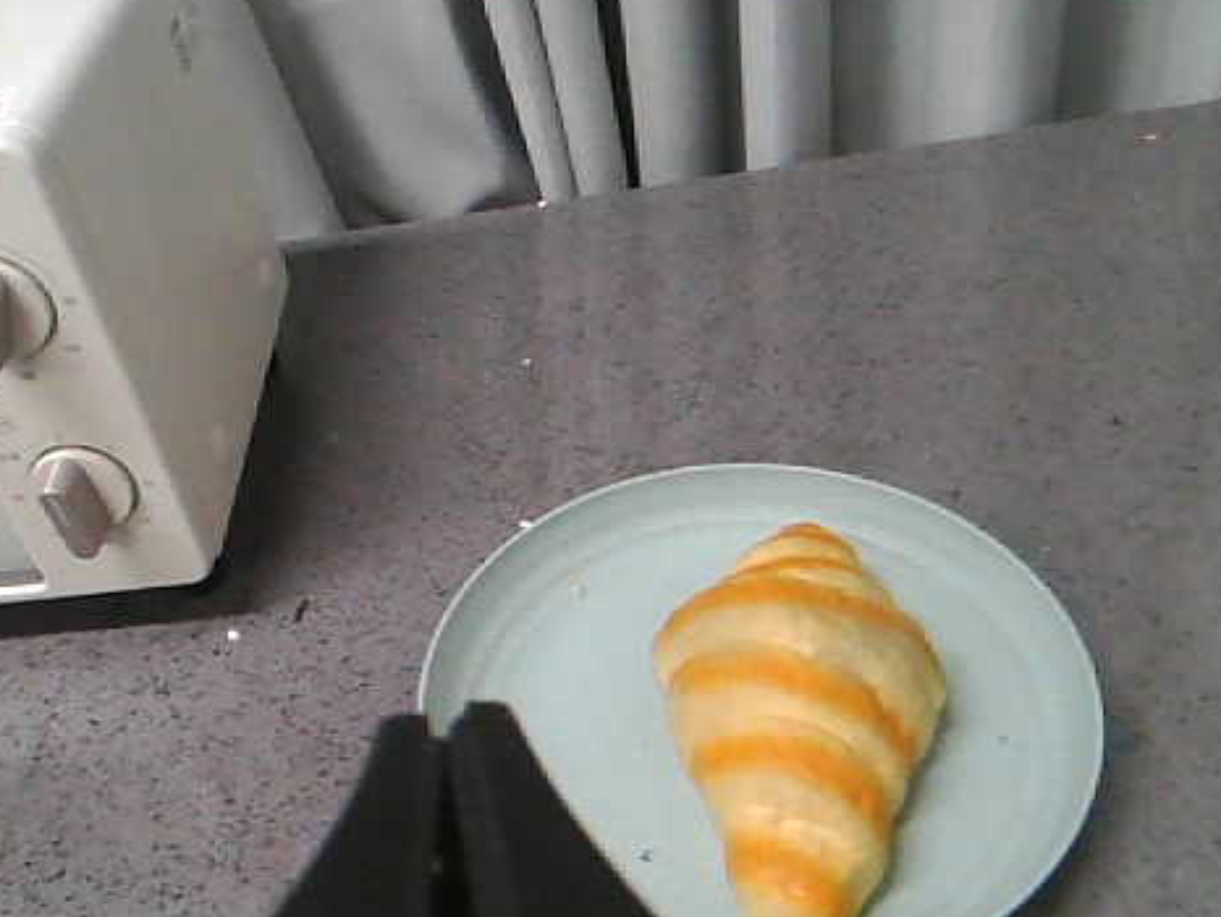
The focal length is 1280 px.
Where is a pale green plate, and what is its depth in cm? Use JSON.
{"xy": [551, 627], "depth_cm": 45.1}
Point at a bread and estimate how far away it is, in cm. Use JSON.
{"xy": [795, 669], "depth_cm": 36.5}
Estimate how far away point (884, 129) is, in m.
0.711
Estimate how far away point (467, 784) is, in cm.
9.6
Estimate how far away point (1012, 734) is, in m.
0.385
